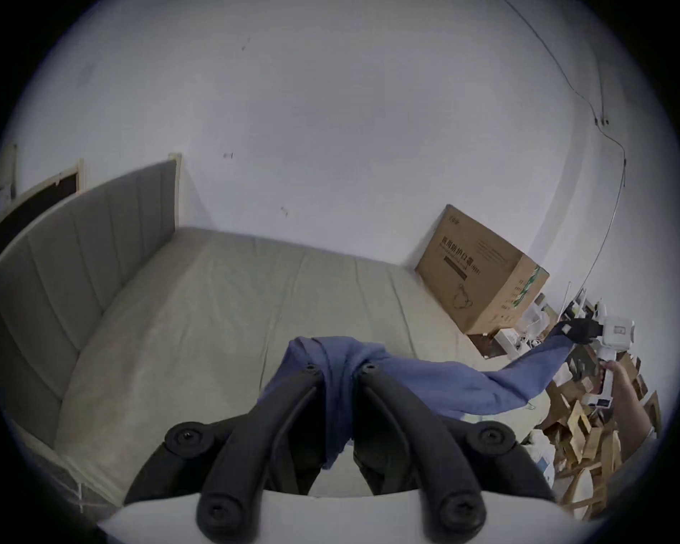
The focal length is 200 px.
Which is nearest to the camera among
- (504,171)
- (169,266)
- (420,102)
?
(169,266)

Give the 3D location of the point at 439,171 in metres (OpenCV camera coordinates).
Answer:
(0.570, -0.580, 0.990)

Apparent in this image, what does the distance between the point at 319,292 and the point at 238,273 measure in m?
0.330

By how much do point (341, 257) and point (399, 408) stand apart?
1.073 metres

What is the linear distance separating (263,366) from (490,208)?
164.9 cm

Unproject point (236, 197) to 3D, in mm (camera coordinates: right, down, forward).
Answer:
(-515, -372, 887)

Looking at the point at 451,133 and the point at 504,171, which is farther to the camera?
the point at 504,171

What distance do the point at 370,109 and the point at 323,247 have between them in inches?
30.69

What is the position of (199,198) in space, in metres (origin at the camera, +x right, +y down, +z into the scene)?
(-0.715, -0.377, 0.835)

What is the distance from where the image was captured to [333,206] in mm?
1020

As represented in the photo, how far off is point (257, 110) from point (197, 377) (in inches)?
40.22

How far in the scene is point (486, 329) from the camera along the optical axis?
0.909m

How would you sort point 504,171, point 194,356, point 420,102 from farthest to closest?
1. point 504,171
2. point 420,102
3. point 194,356

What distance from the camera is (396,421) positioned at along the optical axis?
0.055 meters

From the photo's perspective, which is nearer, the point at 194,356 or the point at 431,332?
the point at 194,356

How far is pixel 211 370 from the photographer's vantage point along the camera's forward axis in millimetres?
398

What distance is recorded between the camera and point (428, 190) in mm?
1054

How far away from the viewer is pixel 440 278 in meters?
1.127

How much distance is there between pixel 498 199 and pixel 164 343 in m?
1.943

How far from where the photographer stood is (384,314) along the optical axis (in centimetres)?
81.4

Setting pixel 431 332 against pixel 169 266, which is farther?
pixel 431 332

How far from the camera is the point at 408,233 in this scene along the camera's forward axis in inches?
47.20

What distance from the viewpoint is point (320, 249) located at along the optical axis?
1.123 metres
